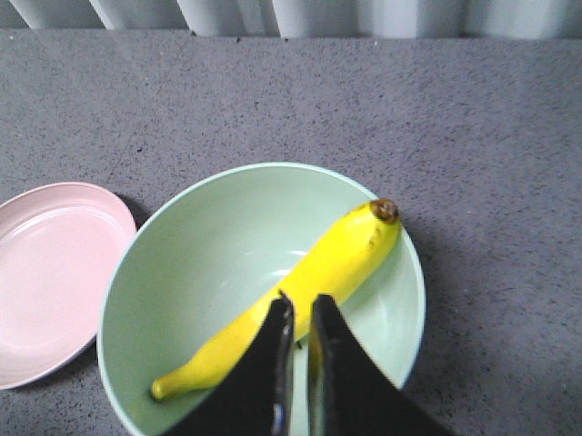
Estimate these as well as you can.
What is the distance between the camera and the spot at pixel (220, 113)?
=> 49.5 cm
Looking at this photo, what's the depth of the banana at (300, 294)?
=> 28.7 cm
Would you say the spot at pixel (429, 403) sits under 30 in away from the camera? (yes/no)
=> yes
